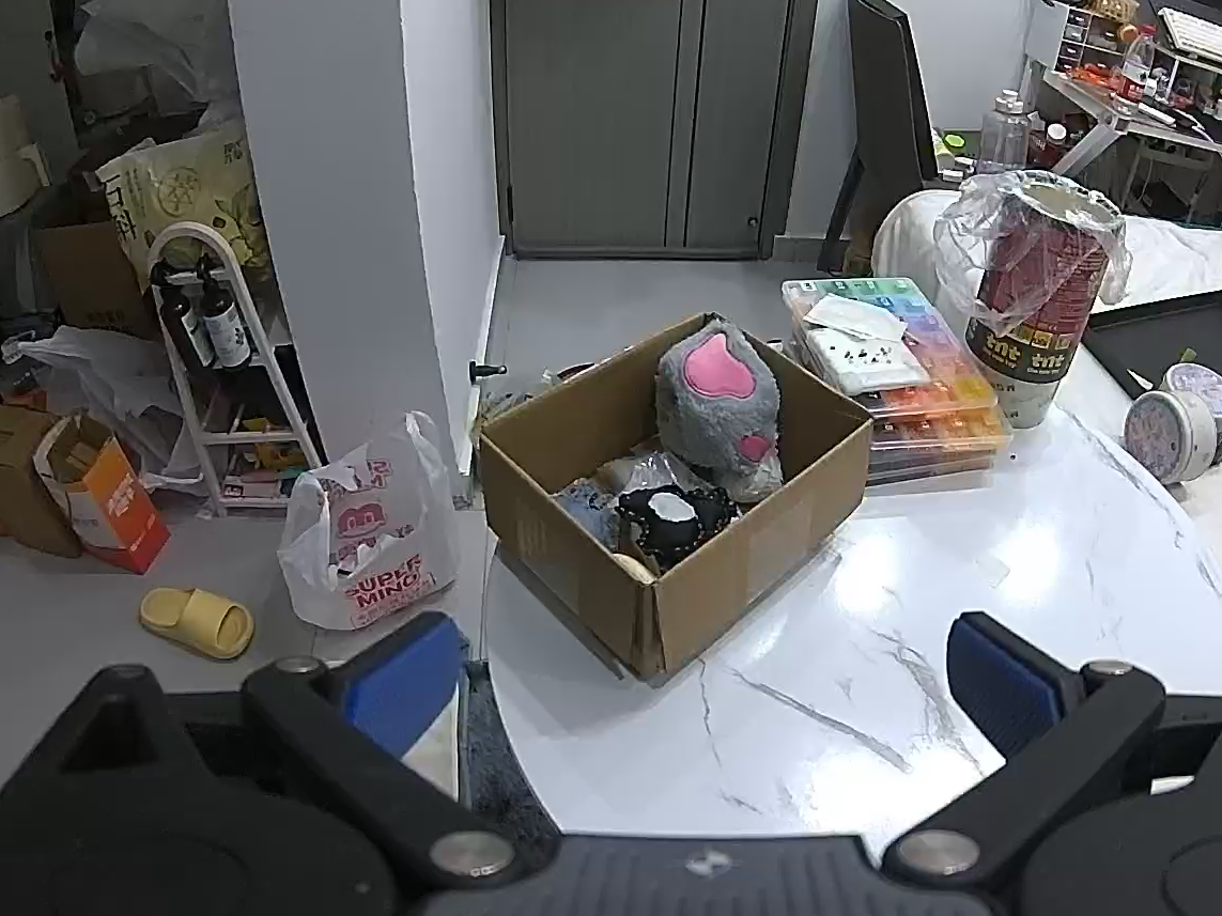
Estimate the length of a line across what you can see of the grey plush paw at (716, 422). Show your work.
Physical size ~ 8.3 cm
Edges: (674, 455), (775, 379)
Size in pixels = sqrt((775 - 674)**2 + (455 - 379)**2) = 126 px
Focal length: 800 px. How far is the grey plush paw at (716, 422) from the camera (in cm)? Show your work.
Depth = focal length * physical size / size in pixels = 800 * 8.3 / 126 = 52.7 cm
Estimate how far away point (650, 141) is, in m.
1.982
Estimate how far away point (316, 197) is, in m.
1.010
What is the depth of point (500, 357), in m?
1.804
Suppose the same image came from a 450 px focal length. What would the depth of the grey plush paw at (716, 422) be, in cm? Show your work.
Depth = focal length * physical size / size in pixels = 450 * 8.3 / 126 = 29.6 cm
